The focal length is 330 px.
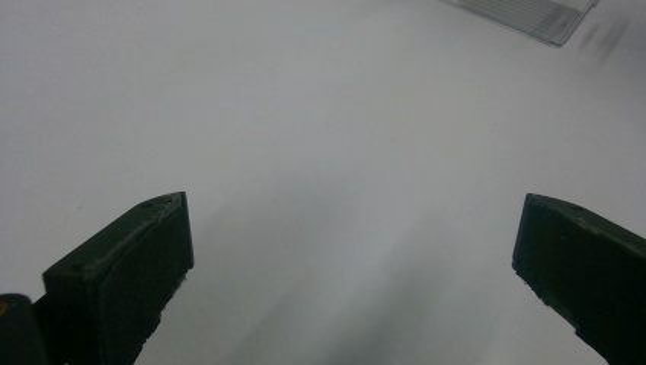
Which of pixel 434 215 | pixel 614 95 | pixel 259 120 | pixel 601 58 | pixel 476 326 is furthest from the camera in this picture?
pixel 601 58

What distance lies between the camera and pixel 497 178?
18.8 centimetres

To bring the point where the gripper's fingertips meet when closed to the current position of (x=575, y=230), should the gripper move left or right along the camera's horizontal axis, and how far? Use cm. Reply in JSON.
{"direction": "right", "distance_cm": 4.9}

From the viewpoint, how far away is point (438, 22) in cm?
29.7

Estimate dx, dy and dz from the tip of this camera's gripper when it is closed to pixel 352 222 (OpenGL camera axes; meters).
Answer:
(0.005, -0.012, -0.050)

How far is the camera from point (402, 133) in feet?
0.671

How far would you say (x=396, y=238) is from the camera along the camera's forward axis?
0.525ft

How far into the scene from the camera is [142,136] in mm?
186

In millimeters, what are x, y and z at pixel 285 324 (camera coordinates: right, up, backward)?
(-15, -57, -132)

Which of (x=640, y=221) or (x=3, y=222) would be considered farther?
(x=640, y=221)

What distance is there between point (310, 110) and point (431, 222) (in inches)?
4.00

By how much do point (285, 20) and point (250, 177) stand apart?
0.552 ft

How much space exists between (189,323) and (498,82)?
254 mm

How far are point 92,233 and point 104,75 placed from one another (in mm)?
122

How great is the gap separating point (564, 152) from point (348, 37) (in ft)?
0.579

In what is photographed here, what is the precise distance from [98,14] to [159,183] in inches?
7.42

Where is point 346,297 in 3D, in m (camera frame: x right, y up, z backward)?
(0.010, -0.049, -0.141)

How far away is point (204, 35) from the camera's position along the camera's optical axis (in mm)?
253

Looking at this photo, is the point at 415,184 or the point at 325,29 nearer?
the point at 415,184

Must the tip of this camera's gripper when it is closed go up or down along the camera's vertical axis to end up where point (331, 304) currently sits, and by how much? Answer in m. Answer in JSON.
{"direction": "down", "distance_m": 0.044}

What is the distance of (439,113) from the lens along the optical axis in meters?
0.219

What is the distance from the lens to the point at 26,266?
13.7 centimetres

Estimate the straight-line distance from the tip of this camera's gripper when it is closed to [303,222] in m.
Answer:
0.052

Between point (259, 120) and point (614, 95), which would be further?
point (614, 95)

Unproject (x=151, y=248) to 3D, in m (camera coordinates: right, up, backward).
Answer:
(-0.036, -0.014, -0.069)

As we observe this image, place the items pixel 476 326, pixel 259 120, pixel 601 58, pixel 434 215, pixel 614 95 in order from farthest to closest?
pixel 601 58 > pixel 614 95 > pixel 259 120 > pixel 434 215 > pixel 476 326

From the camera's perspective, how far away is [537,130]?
0.712 ft
